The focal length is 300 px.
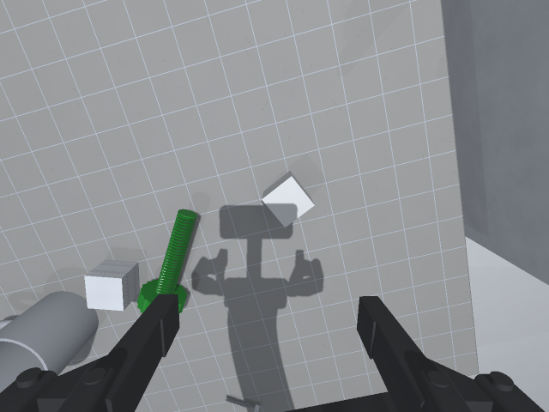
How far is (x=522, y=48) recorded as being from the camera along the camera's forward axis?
0.434m

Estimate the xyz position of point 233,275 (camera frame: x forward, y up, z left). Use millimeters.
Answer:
(338, -79, 46)

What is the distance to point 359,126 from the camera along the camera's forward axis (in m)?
0.294

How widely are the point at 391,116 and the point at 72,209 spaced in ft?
1.129

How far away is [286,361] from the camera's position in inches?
14.45

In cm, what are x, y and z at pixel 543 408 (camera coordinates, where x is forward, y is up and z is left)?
(137.8, -93.4, -124.4)

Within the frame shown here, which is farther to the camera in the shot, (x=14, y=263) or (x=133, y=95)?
(x=14, y=263)

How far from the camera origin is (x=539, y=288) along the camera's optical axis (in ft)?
4.004

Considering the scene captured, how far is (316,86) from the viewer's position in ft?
0.934

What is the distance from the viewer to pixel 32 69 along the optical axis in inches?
11.17

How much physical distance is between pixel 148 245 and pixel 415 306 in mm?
311

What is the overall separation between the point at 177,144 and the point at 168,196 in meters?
0.056

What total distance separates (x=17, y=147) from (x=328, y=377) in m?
0.433

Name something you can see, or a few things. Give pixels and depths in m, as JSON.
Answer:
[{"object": "bolt", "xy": [171, 263], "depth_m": 0.300}, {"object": "mug", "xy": [45, 336], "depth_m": 0.287}, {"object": "cube", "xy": [287, 199], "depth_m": 0.277}]

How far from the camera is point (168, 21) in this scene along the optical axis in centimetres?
27.2

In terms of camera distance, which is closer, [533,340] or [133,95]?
[133,95]

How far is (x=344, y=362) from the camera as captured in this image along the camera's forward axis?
366mm

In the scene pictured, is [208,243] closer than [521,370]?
Yes
